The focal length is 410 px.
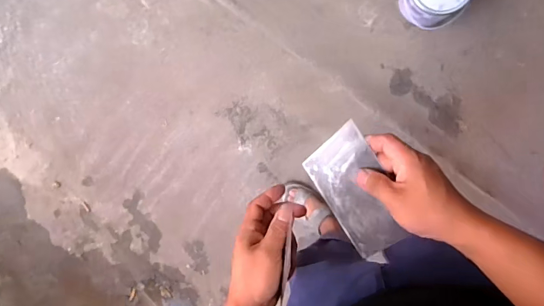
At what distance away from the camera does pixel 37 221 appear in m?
1.59

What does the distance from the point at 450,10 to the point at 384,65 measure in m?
0.24

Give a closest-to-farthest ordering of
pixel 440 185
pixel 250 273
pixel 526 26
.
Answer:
pixel 440 185, pixel 250 273, pixel 526 26

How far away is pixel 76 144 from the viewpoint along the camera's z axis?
4.948 feet

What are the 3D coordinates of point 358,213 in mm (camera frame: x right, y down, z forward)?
(97, 68, 456)

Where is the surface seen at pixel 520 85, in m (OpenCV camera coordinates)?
(0.740, -0.200, 1.219)

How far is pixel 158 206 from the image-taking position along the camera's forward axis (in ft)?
4.91

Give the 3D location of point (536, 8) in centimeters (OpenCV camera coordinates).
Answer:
(78.6, -42.9, 121.8)

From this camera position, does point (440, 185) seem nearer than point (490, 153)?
Yes

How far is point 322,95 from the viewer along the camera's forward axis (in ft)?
4.14

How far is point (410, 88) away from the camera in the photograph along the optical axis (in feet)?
4.10

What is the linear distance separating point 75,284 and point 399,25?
4.981ft

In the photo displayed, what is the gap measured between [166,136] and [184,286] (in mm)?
587

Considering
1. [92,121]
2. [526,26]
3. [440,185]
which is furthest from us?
[92,121]

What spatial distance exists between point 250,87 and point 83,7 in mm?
611

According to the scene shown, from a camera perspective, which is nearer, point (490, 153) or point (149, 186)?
point (490, 153)

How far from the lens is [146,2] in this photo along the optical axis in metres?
1.31

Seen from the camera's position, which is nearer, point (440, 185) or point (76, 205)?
point (440, 185)

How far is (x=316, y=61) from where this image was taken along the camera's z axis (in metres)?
1.25

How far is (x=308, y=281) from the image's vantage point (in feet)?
2.58

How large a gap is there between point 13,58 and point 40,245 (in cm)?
72.6

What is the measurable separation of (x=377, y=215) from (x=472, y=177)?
36.79 inches

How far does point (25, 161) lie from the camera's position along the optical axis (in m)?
1.62
